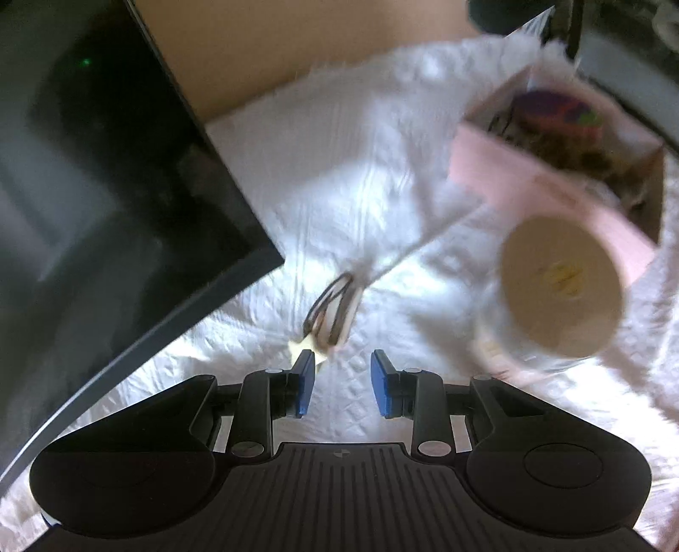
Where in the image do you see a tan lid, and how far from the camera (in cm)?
(560, 289), 10.0 cm

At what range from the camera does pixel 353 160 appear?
22.7 centimetres

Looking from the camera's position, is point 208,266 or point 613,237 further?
point 613,237

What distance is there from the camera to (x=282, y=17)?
0.182 m

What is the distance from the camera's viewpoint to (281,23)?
0.187 m

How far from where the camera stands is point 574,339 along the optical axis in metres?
0.093

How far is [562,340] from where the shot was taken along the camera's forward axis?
0.094m

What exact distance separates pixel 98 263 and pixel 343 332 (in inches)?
6.10

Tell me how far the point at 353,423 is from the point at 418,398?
12.0 centimetres

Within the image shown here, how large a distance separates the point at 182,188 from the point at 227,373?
0.452ft

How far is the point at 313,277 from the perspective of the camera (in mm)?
221

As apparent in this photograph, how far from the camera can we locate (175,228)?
11.9cm

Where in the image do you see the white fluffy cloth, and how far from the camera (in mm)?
(340,178), 228 mm

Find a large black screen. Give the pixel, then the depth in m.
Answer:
[106,170], 0.087 m

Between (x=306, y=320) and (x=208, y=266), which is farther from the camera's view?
(x=306, y=320)

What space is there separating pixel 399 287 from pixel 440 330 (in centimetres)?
4.3

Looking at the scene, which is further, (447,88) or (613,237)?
(447,88)

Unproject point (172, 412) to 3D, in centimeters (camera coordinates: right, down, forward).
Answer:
(-4.7, 3.4, 6.7)

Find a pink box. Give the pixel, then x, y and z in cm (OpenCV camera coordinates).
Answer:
(531, 183), at (12.9, -7.0, 19.2)

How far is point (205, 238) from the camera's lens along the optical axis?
13.0 centimetres

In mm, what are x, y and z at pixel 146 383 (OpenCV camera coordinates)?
(-154, 77, 191)
